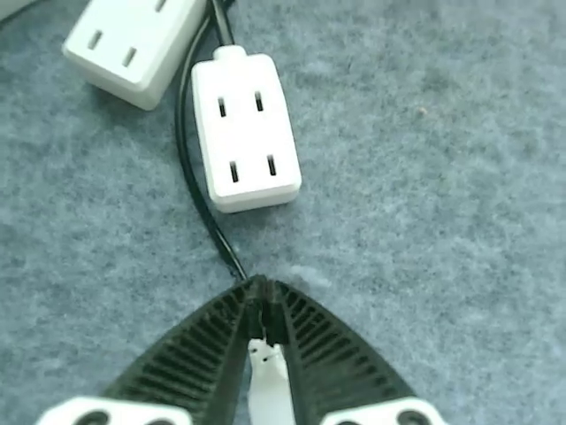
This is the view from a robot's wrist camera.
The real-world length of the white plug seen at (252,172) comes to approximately 5.7 centimeters.
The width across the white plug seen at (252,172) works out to 2.9 centimeters.
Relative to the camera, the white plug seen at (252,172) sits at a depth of 12.5 centimeters.
